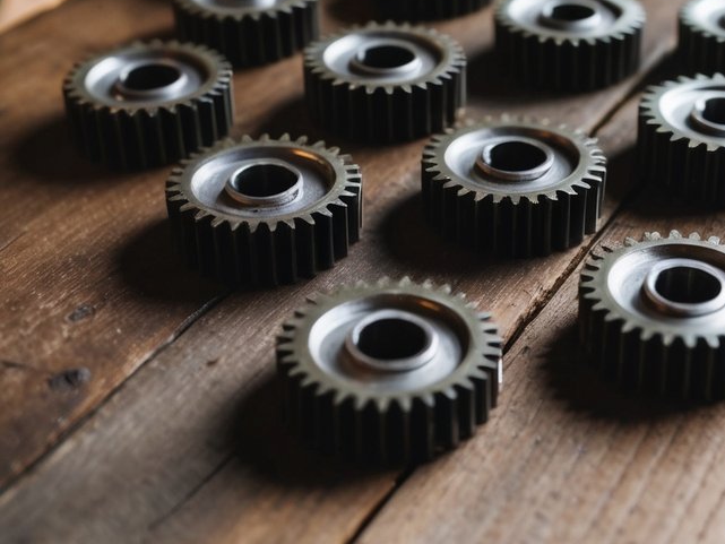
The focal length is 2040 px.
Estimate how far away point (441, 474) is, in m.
0.490
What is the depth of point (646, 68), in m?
0.660
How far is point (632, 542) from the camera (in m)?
0.473
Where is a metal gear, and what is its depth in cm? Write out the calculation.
Location: (389, 370)
Opposite edges: (279, 374), (499, 367)
Span in the image = sqrt((499 - 279)^2 + (374 - 367)^2) = 220 px
Physical span: about 5.4 cm
Depth = focal length * physical span / span in the image = 2040 * 5.4 / 220 = 50.1 cm
